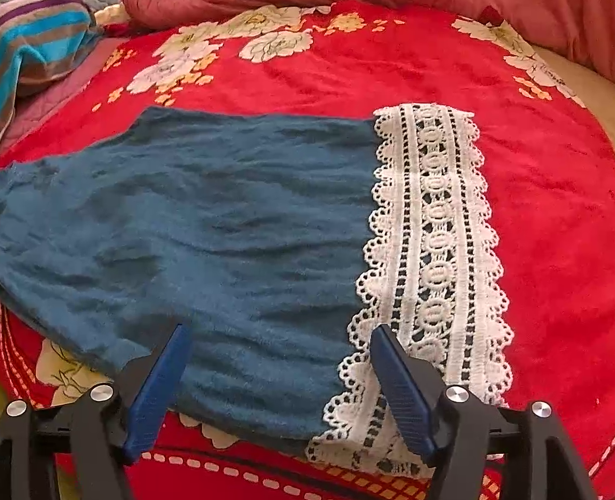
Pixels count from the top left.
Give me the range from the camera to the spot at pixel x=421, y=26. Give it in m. 0.36m
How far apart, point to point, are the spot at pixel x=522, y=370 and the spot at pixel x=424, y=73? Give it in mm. 289mm
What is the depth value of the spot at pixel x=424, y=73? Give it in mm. 277mm
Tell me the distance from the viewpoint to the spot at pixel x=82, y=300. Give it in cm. 15cm
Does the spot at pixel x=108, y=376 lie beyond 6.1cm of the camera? yes
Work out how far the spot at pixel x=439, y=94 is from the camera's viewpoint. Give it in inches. 10in
